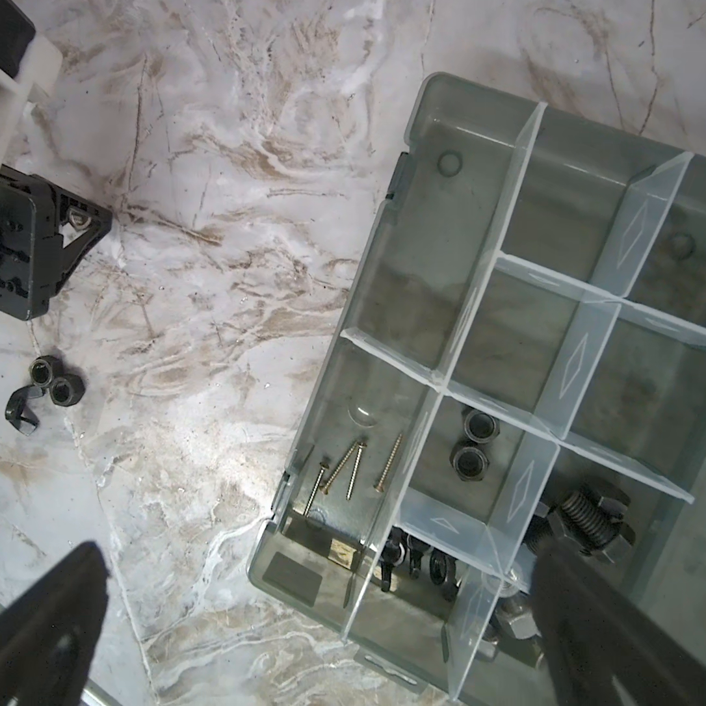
Q: What would it take, sideways and vertically, for the arm to point at the box near (467, 212)?
A. 9.7 cm to the right and 1.7 cm up
B. 9.7 cm to the left and 1.7 cm up
A: A.
Q: How far must the end effector move forward until its tips are level with the box near (467, 212)?
A. 21.6 cm
B. 13.0 cm
A: A.
